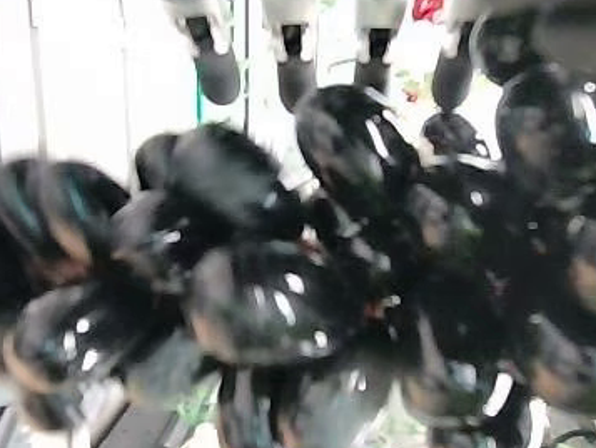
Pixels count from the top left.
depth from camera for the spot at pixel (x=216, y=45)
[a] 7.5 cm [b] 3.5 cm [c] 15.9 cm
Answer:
[c]
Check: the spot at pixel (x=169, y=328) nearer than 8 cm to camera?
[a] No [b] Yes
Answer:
[a]
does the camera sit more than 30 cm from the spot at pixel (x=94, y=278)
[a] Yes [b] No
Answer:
[b]
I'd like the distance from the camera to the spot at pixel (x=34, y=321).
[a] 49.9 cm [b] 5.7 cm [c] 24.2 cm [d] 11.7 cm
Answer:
[d]
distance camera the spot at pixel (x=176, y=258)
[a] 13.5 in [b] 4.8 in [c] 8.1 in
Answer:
[b]
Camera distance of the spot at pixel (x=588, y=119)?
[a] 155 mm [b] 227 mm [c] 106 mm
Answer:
[c]
